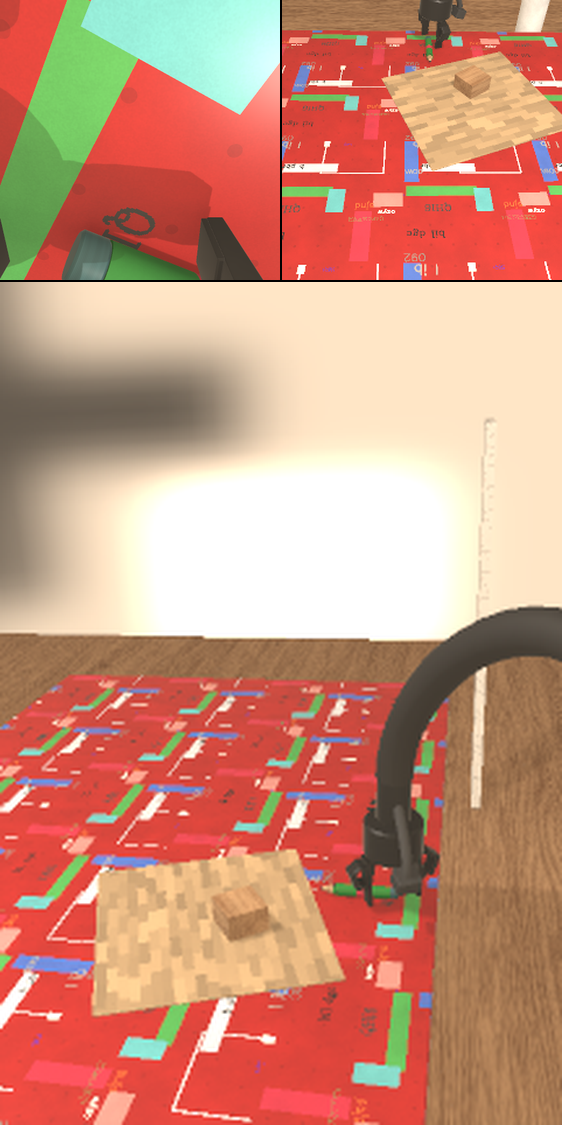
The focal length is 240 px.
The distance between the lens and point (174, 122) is 0.069 meters.
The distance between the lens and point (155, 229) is 0.087 meters.
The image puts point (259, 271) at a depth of 0.096 meters.
